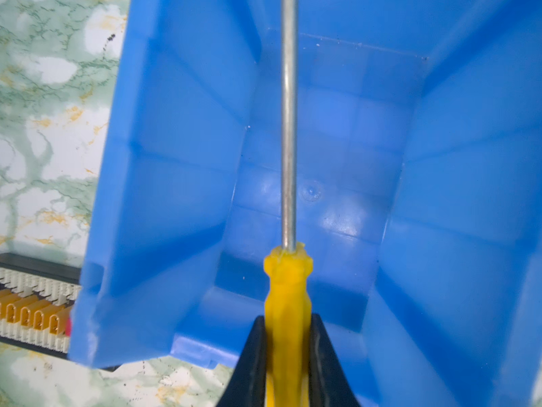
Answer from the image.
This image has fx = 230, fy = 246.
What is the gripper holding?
A screwdriver with a yellow handle

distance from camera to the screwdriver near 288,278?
About 0.079 m.

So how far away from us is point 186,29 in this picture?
About 0.097 m.

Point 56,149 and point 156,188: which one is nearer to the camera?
Point 156,188.

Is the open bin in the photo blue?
Yes, the bin is blue.

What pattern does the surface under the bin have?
Marble-like veining

